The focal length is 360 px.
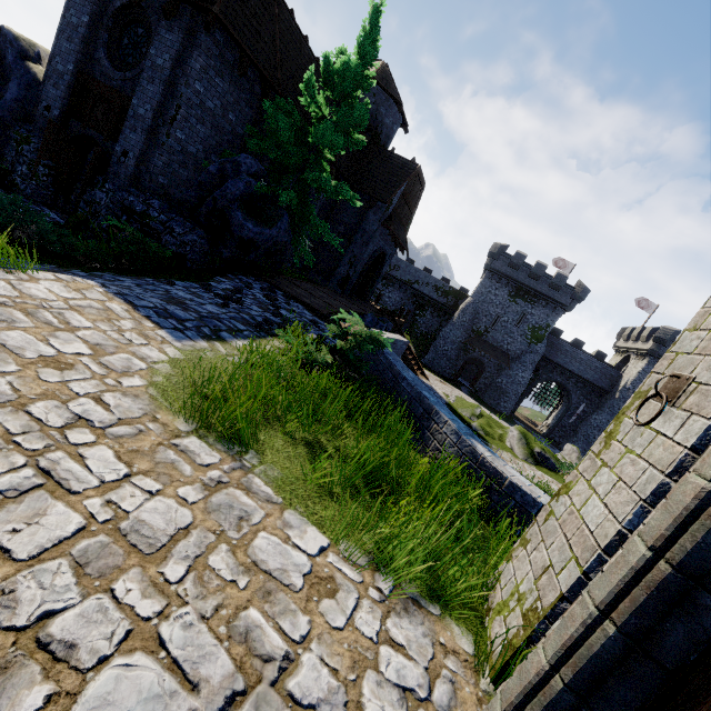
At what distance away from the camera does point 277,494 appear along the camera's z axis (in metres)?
2.92

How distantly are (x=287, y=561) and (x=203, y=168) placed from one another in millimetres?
13822

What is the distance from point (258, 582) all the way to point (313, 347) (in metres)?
4.43

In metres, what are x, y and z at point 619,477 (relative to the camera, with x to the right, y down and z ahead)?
(1.73, 0.80, 2.32)

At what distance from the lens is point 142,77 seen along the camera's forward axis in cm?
1076

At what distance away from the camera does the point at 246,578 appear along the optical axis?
2129 millimetres

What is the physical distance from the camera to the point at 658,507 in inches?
76.7

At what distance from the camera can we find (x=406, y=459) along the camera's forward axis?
14.8 ft

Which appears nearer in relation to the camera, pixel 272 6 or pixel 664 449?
pixel 664 449

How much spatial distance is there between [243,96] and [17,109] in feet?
25.8

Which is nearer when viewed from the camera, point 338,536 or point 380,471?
point 338,536

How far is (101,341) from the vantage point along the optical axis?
362 centimetres

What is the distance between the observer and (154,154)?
36.2 feet

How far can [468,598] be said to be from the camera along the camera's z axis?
297 cm

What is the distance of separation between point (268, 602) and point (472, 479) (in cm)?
305

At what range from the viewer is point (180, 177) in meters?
12.0

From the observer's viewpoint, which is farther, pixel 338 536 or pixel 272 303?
pixel 272 303

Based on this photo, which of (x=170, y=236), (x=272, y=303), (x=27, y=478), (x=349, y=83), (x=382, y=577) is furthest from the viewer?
(x=349, y=83)

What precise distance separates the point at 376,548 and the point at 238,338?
4.06 m

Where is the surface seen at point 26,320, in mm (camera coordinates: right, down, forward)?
(-3053, -324, 3295)

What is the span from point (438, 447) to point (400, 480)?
1287mm

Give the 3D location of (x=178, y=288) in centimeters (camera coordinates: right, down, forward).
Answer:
(-370, -140, 743)

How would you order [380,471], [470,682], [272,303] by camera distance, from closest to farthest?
[470,682] → [380,471] → [272,303]
